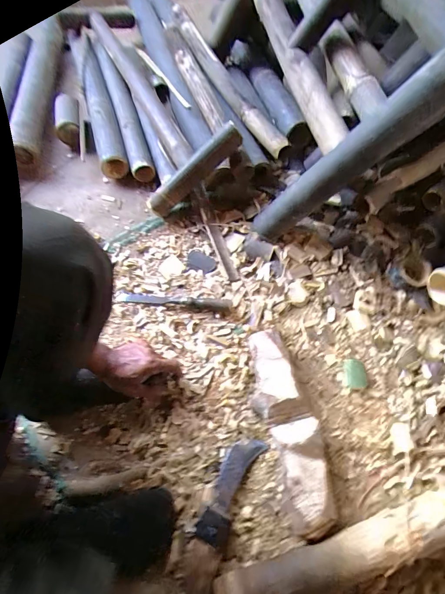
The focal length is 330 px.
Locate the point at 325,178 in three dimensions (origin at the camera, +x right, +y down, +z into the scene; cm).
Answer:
(19.7, -22.8, 63.0)

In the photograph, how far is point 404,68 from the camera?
2.048ft

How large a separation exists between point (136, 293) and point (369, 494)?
1.889ft

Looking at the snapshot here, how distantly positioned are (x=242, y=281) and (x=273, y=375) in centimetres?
22.6

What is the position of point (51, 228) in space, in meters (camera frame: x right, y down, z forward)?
(-0.146, -0.059, 0.281)

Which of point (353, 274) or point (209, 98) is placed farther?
point (209, 98)

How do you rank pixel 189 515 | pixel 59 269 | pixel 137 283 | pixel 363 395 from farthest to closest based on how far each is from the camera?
1. pixel 137 283
2. pixel 363 395
3. pixel 189 515
4. pixel 59 269

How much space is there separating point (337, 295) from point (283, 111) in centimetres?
51.7

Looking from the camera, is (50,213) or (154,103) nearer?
(50,213)

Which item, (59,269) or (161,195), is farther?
(161,195)

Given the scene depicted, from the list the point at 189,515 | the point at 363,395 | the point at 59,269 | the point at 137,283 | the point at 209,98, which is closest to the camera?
the point at 59,269

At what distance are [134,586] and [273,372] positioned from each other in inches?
15.44

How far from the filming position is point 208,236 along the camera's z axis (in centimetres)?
77.6

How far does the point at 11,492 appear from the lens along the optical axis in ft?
1.85

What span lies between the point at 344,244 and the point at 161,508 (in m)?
0.64

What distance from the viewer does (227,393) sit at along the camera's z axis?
621mm

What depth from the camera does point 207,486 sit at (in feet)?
1.83

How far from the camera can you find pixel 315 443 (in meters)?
0.54

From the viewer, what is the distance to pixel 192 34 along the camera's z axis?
888 millimetres

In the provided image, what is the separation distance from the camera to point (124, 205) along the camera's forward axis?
827 millimetres

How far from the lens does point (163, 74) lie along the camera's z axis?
0.94 meters

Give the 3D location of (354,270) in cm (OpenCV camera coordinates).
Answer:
(29.2, -5.9, 72.6)

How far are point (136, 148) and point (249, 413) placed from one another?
68.9 centimetres
